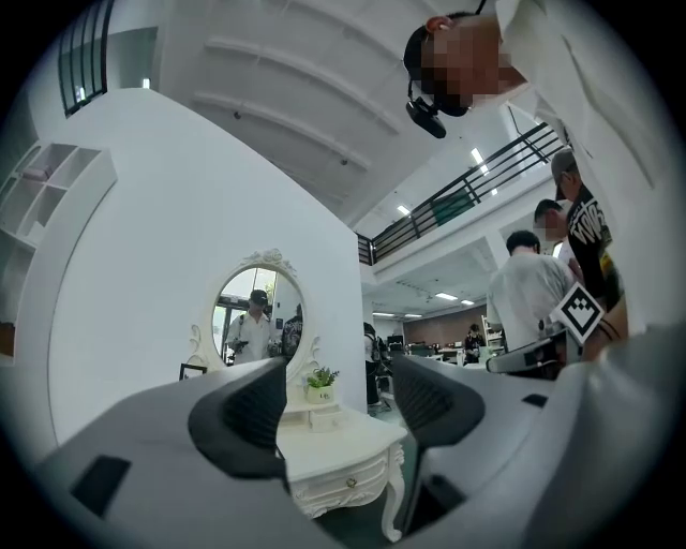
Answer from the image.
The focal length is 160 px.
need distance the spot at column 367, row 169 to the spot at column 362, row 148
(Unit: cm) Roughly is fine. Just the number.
71
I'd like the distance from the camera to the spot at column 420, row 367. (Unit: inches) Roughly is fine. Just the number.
3
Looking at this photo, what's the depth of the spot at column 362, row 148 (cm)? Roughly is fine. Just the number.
381
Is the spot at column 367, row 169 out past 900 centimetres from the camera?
no
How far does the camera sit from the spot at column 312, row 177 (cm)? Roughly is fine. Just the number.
461
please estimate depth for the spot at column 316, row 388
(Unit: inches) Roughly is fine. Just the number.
26
